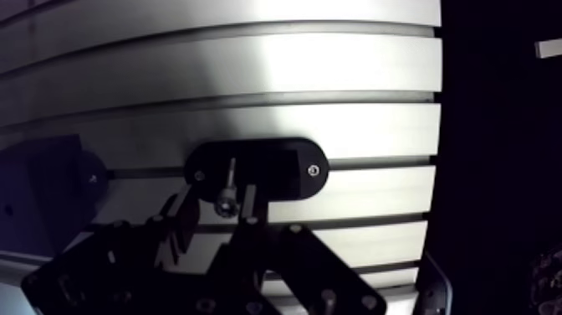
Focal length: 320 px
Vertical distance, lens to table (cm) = 22.2
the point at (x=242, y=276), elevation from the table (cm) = 14.1
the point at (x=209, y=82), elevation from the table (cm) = 0.0
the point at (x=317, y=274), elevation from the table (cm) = 13.6
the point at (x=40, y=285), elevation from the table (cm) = 15.4
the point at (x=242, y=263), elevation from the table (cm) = 13.3
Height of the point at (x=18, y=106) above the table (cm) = 0.0
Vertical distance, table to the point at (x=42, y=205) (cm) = 6.4
